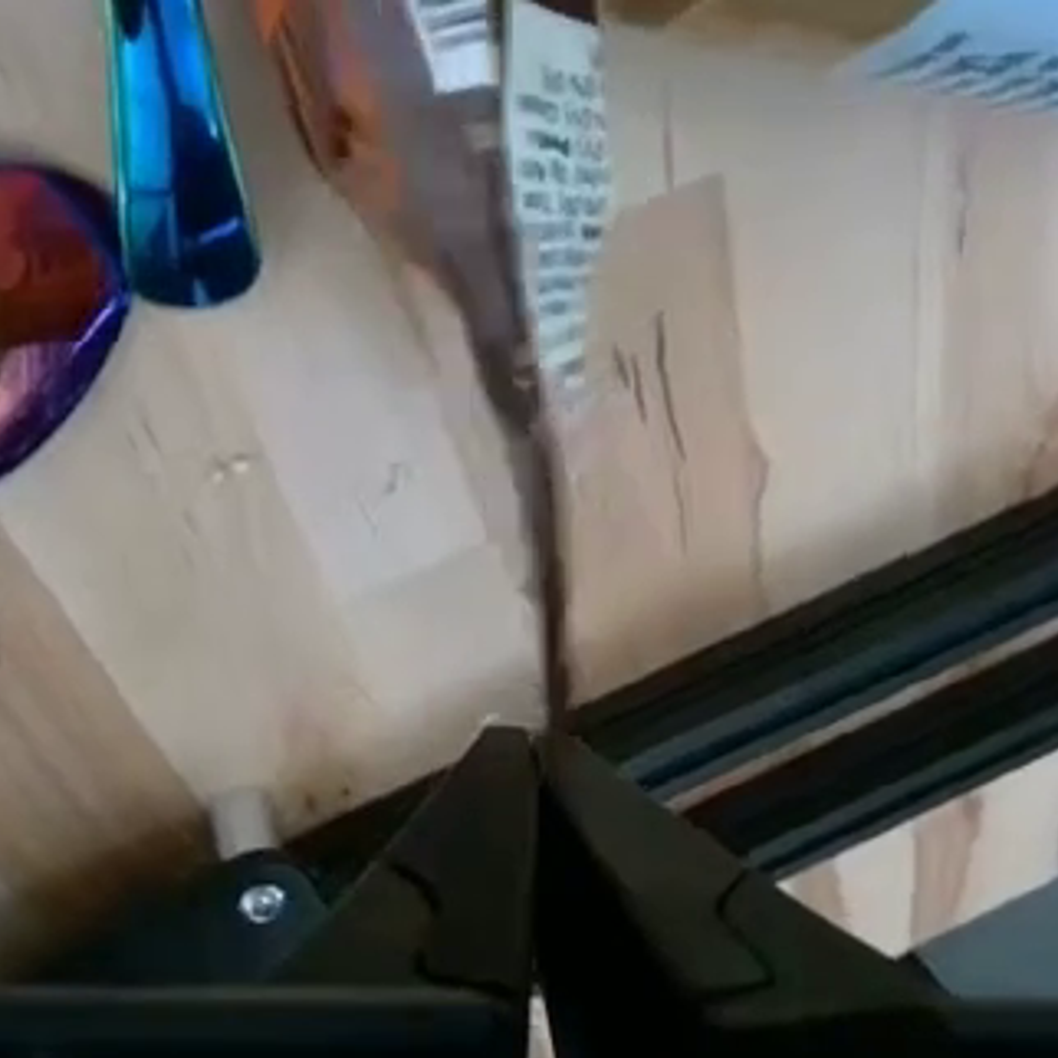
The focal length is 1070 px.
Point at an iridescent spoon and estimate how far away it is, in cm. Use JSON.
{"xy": [188, 234], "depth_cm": 15.0}
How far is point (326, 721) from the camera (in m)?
0.224
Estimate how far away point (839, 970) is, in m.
0.061
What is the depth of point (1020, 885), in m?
0.370
